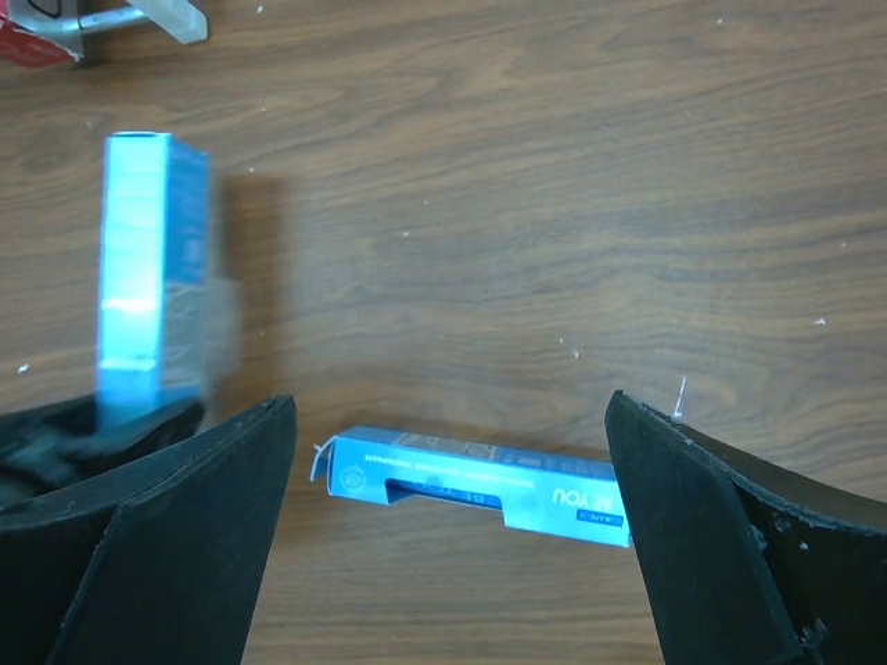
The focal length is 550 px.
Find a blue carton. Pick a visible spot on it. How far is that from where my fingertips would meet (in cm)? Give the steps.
Where the fingertips would meet: pixel (449, 406), depth ≈ 14.9 cm
Blue carton: pixel (155, 211), depth ≈ 25.7 cm
Ahead = object depth - fingertip depth = 25.7 - 14.9 = 10.8 cm
Right of the fingertips ≈ -14.1 cm
Down from the fingertips ≈ -8.0 cm
Total distance = √(ahead² + right² + down²) = √(10.8² + (-14.1)² + (-8.0)²) = 19.5 cm
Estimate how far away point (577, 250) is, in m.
0.30
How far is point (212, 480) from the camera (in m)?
0.10
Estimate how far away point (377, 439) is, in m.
0.29
